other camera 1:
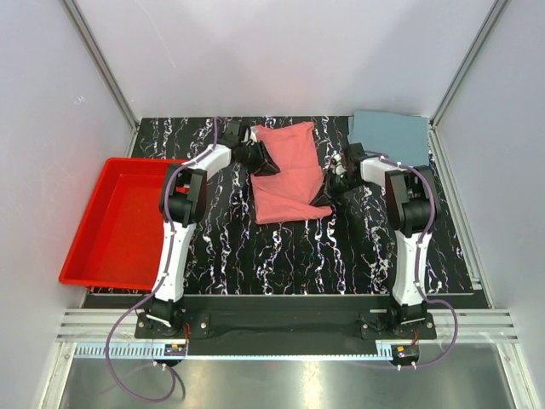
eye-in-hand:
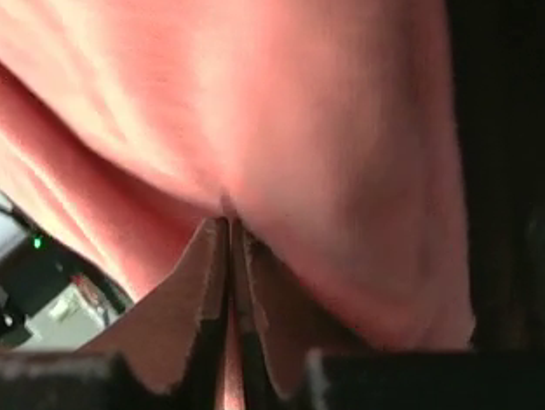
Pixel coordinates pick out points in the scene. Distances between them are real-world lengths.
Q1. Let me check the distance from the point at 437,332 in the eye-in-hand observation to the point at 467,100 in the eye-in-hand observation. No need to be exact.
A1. approximately 4 cm

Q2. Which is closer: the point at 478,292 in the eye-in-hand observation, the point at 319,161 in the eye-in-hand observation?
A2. the point at 319,161 in the eye-in-hand observation

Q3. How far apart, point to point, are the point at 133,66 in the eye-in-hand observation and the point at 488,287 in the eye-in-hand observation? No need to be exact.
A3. approximately 7 cm

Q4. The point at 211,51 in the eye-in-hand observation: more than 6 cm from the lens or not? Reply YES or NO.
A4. YES

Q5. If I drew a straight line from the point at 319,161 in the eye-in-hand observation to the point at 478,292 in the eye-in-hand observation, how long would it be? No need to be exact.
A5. approximately 4 cm

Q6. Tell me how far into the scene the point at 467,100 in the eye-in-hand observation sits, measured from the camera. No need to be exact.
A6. approximately 9 cm

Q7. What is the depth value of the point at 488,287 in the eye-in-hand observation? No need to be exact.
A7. approximately 11 cm

